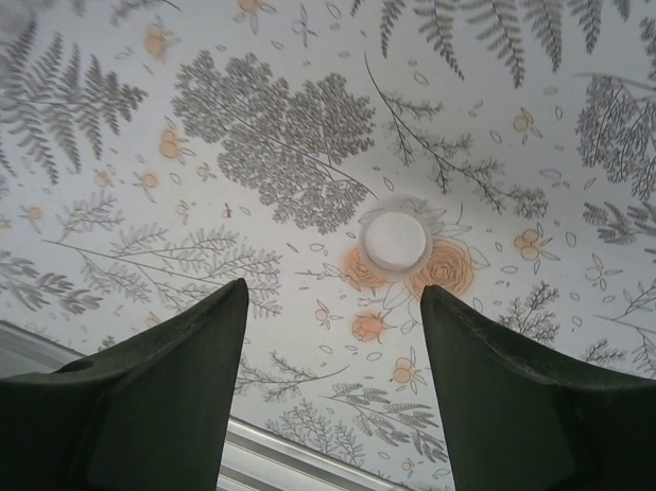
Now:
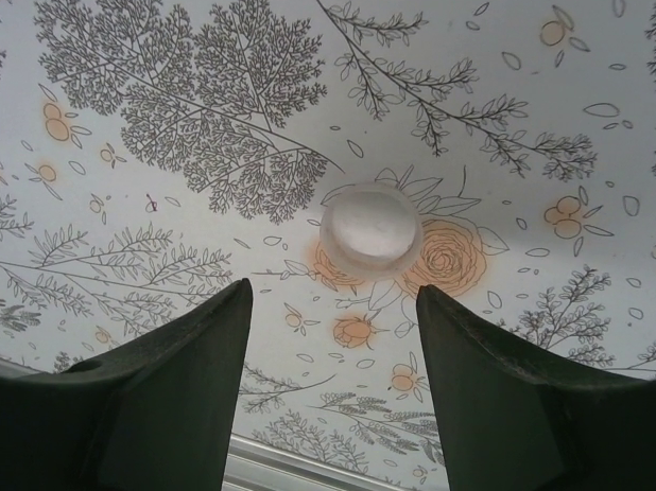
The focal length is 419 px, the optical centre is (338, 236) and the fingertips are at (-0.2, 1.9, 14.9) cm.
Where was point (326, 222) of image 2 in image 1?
[360, 236]
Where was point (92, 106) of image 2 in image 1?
[202, 136]
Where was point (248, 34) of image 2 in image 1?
[327, 101]
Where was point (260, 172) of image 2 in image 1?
[317, 194]
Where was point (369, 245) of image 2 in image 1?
[390, 255]
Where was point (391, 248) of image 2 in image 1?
[406, 258]
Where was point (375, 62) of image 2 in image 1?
[409, 128]
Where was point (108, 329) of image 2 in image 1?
[160, 315]
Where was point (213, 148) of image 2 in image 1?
[286, 174]
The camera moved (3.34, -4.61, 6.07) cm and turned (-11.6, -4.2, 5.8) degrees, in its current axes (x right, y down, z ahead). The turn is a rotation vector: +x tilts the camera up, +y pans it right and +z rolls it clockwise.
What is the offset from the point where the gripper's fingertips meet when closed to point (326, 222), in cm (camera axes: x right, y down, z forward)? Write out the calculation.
Match in image 1: (360, 236)
Lens distortion: small
Corrected for the turn = (360, 236) rotated by (11.6, 4.2, -5.8) degrees = (387, 146)
Parallax in y = 146 − 222 = -76 px
Pixels from centre = 146 − 236 = -90 px
Depth = (focal length × move down − pixels from centre × move ahead) / parallax = (419 × (-4.61) − (-90) × 6.07) / (-76) = (-1931.59 − (-546.3)) / (-76) = -1385.29 / (-76) = 18.2 cm
Right of the camera = (x − centre x) × depth / focal length = (326 − 338) × 18.2 / 419 = -0.5 cm
Down from the camera = (y − centre y) × depth / focal length = (222 − 236) × 18.2 / 419 = -0.6 cm
Offset = (right, down, depth) − fingertips = (-0.5, -0.6, 18.2) − (-0.2, 1.9, 14.9) = (-0.3, -2.5, 3.3) cm
Would the fingertips close on that exact spot? no
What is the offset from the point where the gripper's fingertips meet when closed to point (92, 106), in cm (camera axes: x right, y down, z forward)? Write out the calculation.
Match in image 1: (202, 136)
Lens distortion: small
Corrected for the turn = (202, 136) rotated by (11.6, 4.2, -5.8) degrees = (213, 58)
Parallax in x = 213 − 92 = 121 px
Pixels from centre = 213 − 338 = -125 px
Depth = (focal length × move right − pixels from centre × move ahead) / parallax = (419 × 3.34 − (-125) × 6.07) / 121 = (1399.46 − (-758.75)) / 121 = 2158.21 / 121 = 17.8 cm
Right of the camera = (x − centre x) × depth / focal length = (92 − 338) × 17.8 / 419 = -10.5 cm
Down from the camera = (y − centre y) × depth / focal length = (106 − 236) × 17.8 / 419 = -5.5 cm
Offset = (right, down, depth) − fingertips = (-10.5, -5.5, 17.8) − (-0.2, 1.9, 14.9) = (-10.3, -7.4, 2.9) cm
Would the fingertips close on that exact spot? no
